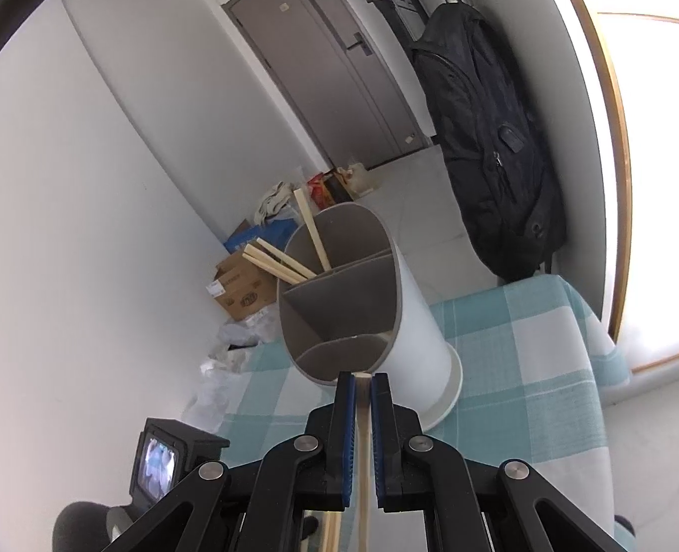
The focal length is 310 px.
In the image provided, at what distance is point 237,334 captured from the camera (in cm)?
125.2

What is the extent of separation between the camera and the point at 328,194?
1.979 m

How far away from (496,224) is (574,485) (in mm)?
373

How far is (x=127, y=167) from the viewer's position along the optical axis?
1.044 metres

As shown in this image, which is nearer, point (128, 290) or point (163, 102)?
point (128, 290)

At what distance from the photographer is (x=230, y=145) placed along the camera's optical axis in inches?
66.82

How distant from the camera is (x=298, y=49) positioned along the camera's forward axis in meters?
1.966

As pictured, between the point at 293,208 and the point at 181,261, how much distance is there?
0.620 meters

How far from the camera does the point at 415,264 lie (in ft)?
3.860

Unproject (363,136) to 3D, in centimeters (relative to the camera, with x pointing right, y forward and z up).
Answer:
(17.9, 238.7, 116.7)

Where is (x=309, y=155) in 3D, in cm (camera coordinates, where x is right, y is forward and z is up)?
(-27.1, 251.2, 103.7)

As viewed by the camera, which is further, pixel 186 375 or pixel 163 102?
pixel 163 102

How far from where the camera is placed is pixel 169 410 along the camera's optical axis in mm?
957

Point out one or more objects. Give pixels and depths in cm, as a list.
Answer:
- checked tablecloth (531, 355): 23.3 cm

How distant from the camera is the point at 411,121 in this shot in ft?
7.204

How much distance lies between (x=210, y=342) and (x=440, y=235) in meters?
1.078

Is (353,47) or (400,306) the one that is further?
(353,47)

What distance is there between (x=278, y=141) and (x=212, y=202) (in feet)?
3.078
